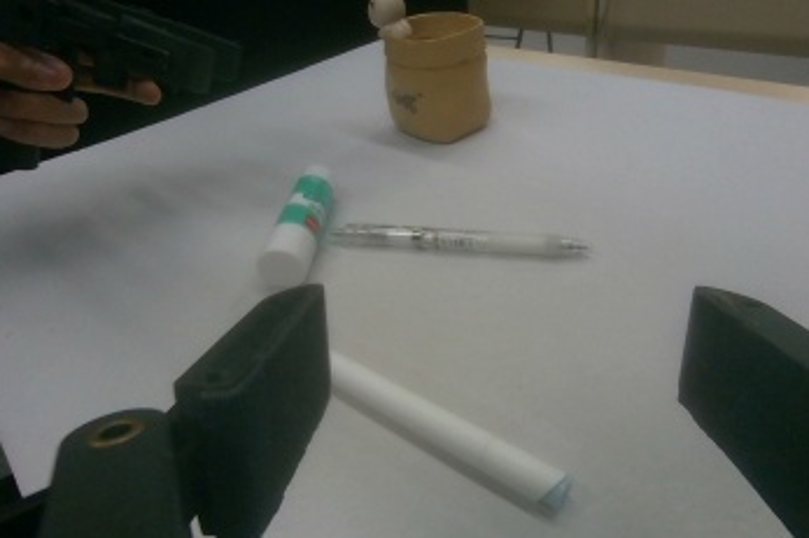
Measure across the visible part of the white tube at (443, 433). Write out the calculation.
Real size ~ 1.3 cm
Edge pixels: (436, 448), (454, 415)
Size in pixels = sqrt((454 - 436)**2 + (448 - 415)**2) = 38 px
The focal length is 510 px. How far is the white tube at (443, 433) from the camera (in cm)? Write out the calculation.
Depth = focal length * real size / size in pixels = 510 * 1.3 / 38 = 17.4 cm
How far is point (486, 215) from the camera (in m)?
0.309
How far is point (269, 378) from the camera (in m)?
0.072
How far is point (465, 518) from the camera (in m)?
0.167
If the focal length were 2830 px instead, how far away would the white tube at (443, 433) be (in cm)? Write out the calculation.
Depth = focal length * real size / size in pixels = 2830 * 1.3 / 38 = 96.8 cm
